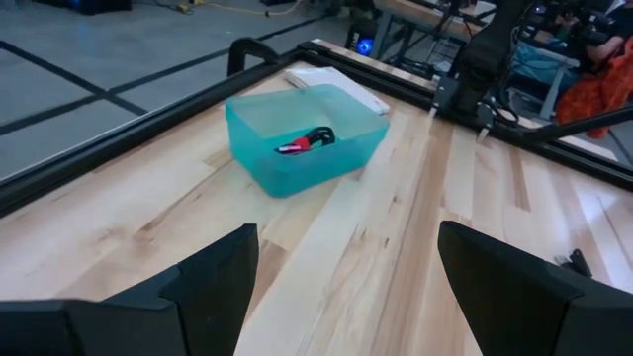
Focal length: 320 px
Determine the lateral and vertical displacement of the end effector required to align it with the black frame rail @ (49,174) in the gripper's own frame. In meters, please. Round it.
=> The gripper should go 0.26m left and 0.04m down.
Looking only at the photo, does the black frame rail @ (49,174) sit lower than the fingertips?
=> No.
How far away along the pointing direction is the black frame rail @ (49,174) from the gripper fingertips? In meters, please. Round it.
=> The black frame rail @ (49,174) is 0.18m ahead.
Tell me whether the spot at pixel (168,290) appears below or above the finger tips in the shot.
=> In the shot, the spot at pixel (168,290) is below the finger tips.
